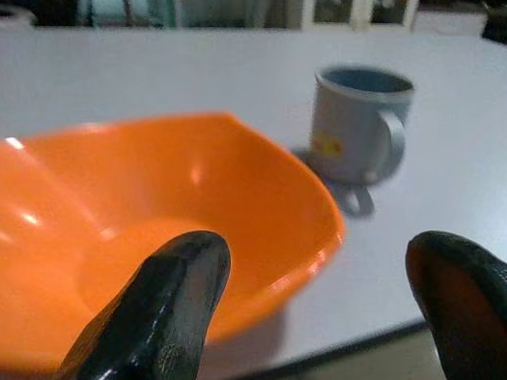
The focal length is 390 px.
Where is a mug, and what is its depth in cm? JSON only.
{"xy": [360, 126], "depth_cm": 28.3}
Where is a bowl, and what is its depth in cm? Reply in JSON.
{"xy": [148, 242], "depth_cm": 23.5}
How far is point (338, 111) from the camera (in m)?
0.29
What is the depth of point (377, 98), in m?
0.27
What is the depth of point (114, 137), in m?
0.25
